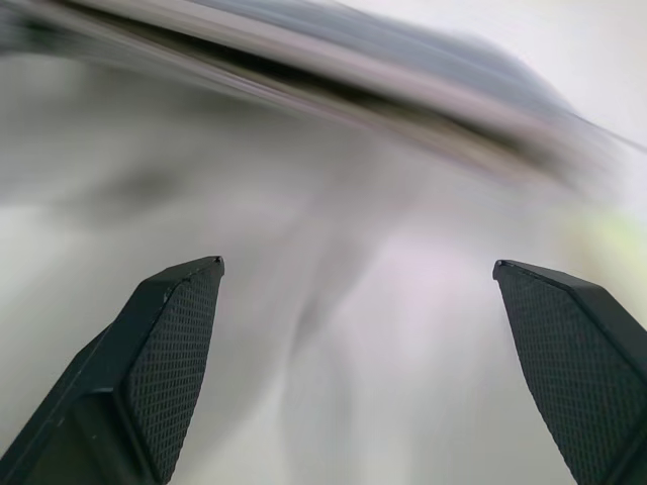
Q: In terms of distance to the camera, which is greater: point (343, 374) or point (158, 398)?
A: As for point (343, 374) and point (158, 398), the farther away is point (343, 374).
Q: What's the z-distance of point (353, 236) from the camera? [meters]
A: The distance from the camera to point (353, 236) is 0.162m.
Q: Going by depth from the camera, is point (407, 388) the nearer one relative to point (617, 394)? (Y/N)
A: N
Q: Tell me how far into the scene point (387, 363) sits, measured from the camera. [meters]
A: From the viewpoint of this photo, point (387, 363) is 0.139m away.
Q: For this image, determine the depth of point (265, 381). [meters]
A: Relative to the camera, point (265, 381) sits at a depth of 0.130m.
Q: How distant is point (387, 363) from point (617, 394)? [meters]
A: In the real scene, point (617, 394) and point (387, 363) are separated by 0.084m, point to point.
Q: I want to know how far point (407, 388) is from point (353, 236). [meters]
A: The segment joining point (407, 388) and point (353, 236) has a length of 0.061m.
